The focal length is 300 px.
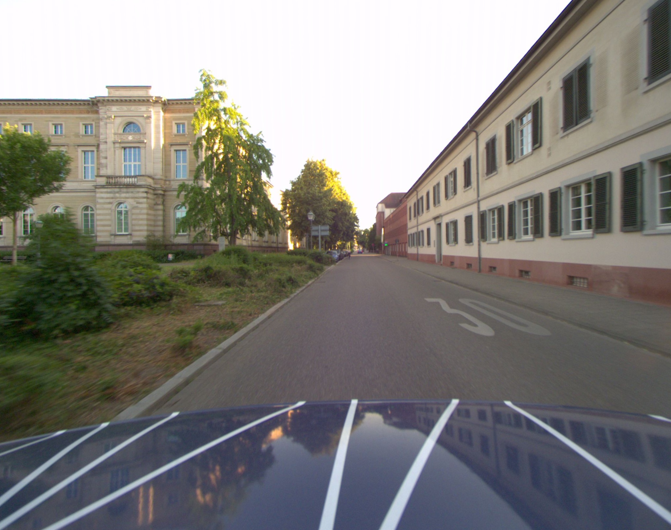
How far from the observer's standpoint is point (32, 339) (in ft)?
14.2

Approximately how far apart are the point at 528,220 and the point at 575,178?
307cm

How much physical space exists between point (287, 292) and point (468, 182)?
527 inches

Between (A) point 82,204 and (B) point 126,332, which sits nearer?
(B) point 126,332

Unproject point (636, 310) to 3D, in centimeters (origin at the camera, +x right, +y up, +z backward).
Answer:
(695, -105, -644)

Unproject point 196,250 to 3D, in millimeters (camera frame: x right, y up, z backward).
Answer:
(-14188, 1546, -31927)

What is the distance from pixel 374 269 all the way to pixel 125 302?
58.7 feet

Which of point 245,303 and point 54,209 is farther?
point 54,209

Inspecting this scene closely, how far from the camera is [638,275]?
665 cm

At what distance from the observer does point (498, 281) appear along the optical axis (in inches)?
491

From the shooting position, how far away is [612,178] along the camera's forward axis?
23.5 feet

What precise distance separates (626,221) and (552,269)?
322 centimetres

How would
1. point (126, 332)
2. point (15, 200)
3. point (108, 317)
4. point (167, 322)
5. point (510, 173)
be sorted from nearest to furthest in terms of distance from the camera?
1. point (108, 317)
2. point (126, 332)
3. point (167, 322)
4. point (510, 173)
5. point (15, 200)

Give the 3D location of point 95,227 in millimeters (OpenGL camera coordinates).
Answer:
(-26469, 4267, -35051)

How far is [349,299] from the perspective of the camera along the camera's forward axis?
9.92 meters

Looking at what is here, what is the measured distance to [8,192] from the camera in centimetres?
1565

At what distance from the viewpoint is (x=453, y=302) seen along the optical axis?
8910mm

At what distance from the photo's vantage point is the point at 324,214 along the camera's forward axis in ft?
121

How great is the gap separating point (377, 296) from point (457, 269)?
11.1m

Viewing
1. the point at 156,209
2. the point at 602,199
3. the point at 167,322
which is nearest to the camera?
the point at 167,322

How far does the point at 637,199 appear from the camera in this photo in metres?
6.50

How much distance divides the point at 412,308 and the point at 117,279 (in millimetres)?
7091
